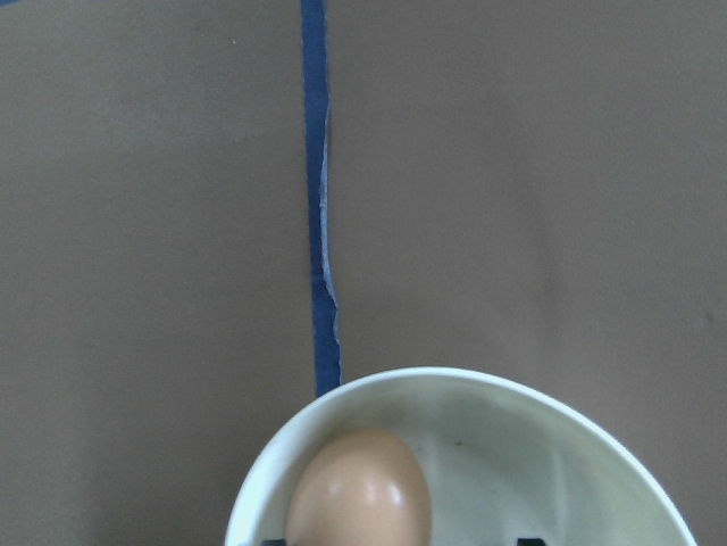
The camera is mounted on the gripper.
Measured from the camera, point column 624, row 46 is 17 centimetres away.
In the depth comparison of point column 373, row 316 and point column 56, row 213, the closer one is point column 373, row 316.
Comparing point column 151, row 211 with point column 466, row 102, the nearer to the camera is point column 466, row 102.
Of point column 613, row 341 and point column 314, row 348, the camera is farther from point column 314, row 348.
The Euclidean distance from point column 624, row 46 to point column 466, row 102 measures 5 centimetres.
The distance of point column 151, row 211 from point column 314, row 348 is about 9 centimetres.
